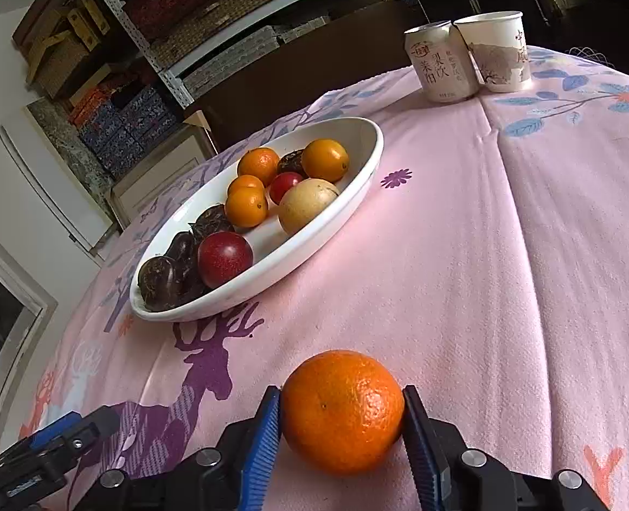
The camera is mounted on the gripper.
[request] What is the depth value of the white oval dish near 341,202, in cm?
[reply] The depth is 18.5 cm.
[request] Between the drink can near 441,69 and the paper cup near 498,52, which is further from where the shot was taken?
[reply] The more distant is the drink can.
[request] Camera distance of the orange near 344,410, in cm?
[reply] About 9.2 cm.
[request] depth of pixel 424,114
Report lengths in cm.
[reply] 31.7 cm, roughly.
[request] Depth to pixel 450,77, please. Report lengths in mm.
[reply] Pixel 450,77 sits about 295 mm away.
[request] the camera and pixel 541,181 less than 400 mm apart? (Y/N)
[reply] Y.
